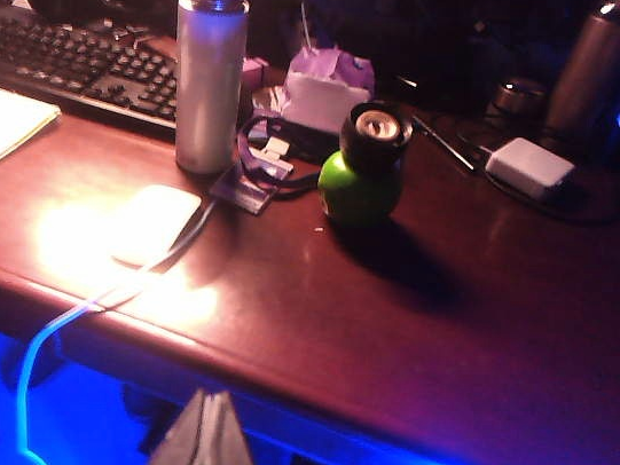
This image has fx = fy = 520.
How far is the green apple at 359,188 displaced sideways from the gripper fingers?
[a] right by 9.6 cm
[b] left by 9.6 cm
[a] right by 9.6 cm

What's the approach-axis offset to the green apple at 359,188 from the fingertips?
[a] 13.3 cm
[b] 26.1 cm
[c] 18.6 cm
[d] 36.6 cm
[d] 36.6 cm

